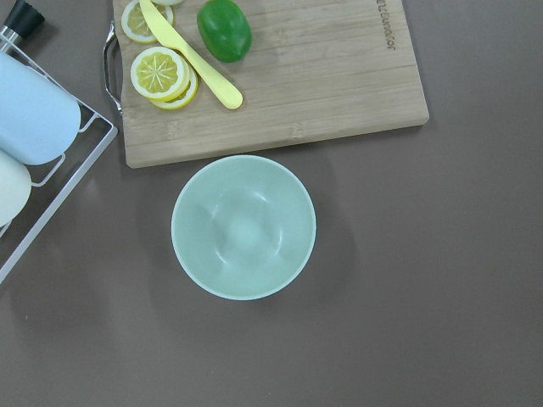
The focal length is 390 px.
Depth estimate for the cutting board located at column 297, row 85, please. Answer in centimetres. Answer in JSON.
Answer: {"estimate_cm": 43.5}
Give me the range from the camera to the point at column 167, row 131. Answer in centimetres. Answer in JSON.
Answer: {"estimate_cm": 42.7}
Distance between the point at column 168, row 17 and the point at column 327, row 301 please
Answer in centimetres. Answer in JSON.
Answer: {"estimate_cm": 36.1}
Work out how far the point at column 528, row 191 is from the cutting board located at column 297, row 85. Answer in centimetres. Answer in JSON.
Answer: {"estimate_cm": 27.3}
